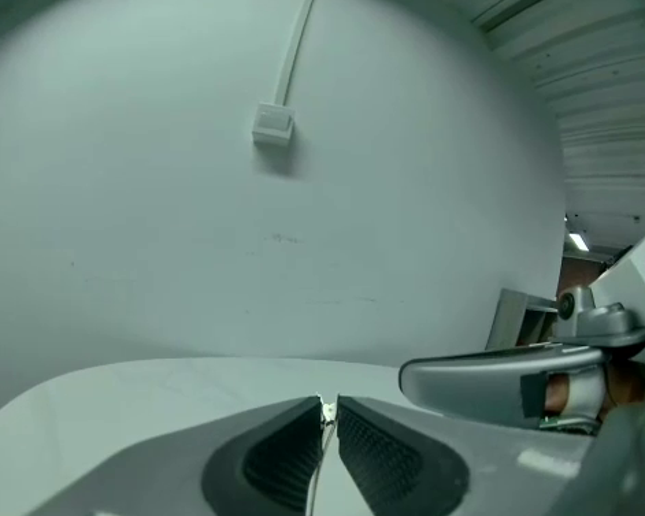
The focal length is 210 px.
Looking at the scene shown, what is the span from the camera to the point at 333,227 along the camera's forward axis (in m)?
0.515

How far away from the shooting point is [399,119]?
54.8cm

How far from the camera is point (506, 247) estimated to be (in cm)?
72.0

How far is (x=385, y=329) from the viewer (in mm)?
575

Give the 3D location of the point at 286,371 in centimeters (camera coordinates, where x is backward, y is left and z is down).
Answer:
(-44.0, 8.7, 26.8)

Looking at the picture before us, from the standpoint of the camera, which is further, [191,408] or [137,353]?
[137,353]

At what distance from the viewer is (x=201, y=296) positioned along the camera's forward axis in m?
0.439

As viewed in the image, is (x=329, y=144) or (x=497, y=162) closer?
(x=329, y=144)

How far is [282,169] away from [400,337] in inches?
22.80

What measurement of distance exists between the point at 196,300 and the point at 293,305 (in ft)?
0.771

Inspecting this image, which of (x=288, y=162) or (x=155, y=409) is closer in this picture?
(x=155, y=409)

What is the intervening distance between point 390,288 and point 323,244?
23.4 cm

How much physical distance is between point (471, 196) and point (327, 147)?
53.0cm

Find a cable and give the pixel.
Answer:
[285,82]

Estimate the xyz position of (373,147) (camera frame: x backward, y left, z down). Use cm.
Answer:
(-53.1, -13.3, -30.1)

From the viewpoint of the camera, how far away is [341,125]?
504 millimetres

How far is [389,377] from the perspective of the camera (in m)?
0.459

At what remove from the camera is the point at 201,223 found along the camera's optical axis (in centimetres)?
43.3
